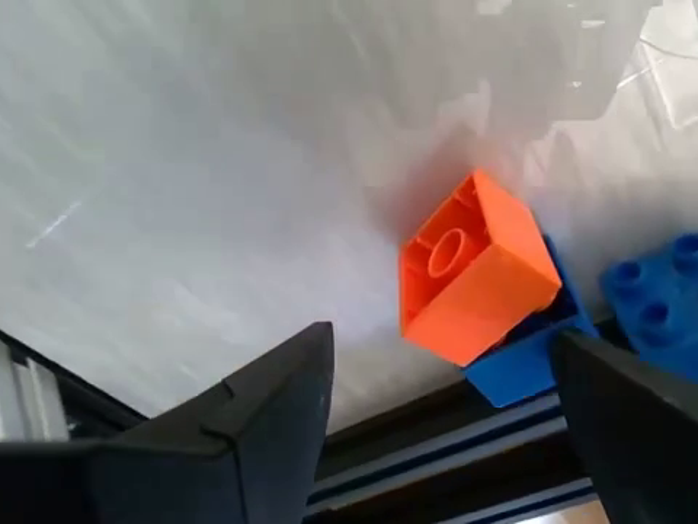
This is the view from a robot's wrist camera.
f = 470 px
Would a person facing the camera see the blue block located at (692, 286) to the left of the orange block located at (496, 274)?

yes

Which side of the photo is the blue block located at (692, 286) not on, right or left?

left

